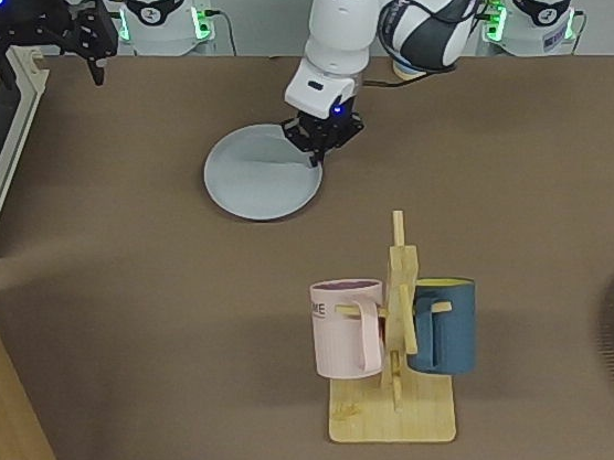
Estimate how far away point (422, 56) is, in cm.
88.2
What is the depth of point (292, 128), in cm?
101.7
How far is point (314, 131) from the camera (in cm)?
101.9
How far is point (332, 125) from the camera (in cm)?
102.0
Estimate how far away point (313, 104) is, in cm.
89.6
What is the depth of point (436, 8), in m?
0.87
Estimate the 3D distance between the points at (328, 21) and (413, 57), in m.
0.12
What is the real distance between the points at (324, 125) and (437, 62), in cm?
21.8
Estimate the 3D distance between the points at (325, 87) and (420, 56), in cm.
13.3
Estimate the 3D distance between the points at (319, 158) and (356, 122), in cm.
8.7
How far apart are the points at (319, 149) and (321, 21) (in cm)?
26.9
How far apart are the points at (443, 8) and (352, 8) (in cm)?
12.3
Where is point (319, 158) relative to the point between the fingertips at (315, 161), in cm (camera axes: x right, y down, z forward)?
0.8, -0.5, -2.0
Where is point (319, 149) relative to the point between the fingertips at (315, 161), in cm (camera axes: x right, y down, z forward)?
0.9, -1.9, -2.9
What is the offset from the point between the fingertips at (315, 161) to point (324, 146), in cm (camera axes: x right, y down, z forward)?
1.7, -2.3, -4.5
